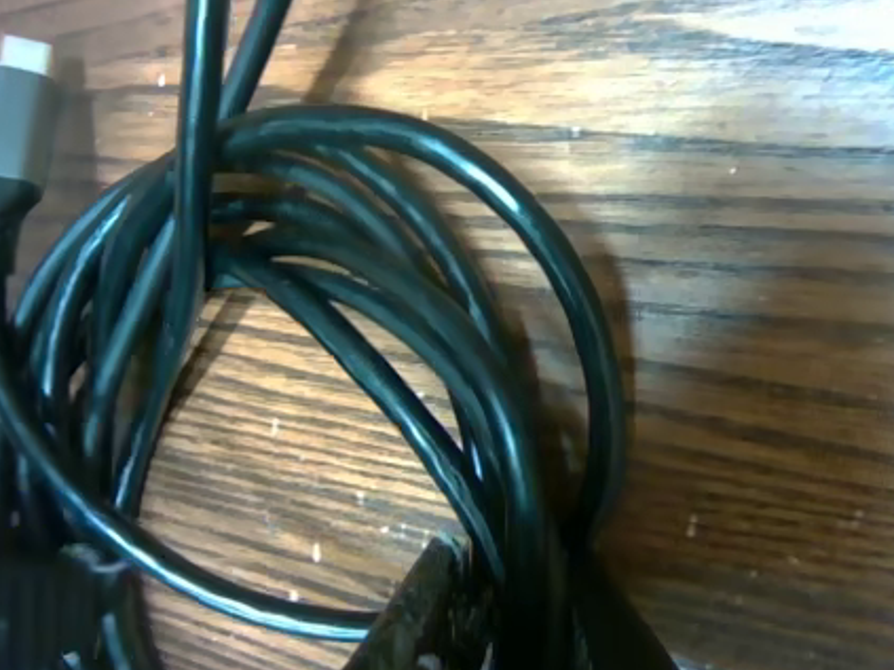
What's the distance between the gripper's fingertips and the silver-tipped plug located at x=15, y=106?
4.8 inches

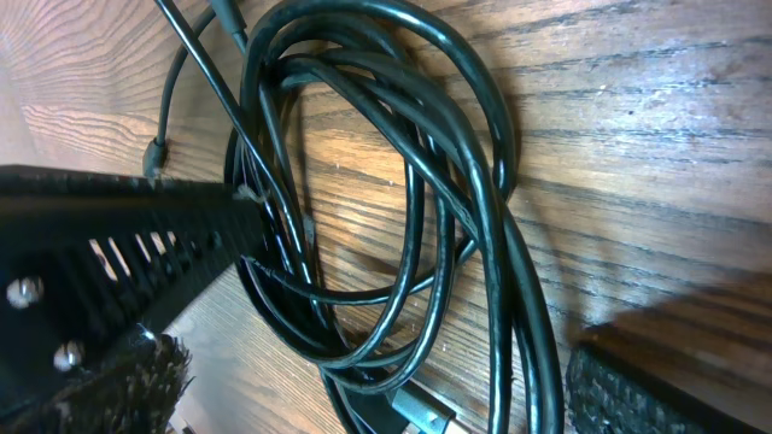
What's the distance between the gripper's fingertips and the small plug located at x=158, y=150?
7.9 inches

